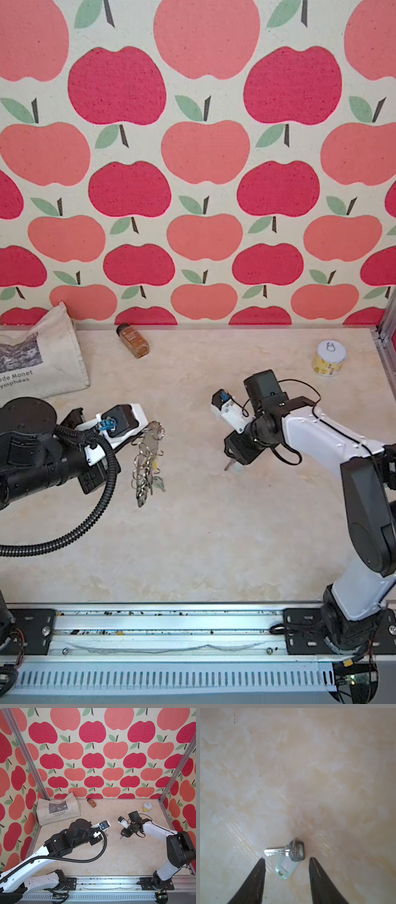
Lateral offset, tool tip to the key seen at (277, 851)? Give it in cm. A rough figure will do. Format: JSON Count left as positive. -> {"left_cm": 1}
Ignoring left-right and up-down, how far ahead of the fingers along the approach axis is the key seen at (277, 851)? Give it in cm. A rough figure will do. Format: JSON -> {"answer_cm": 4}
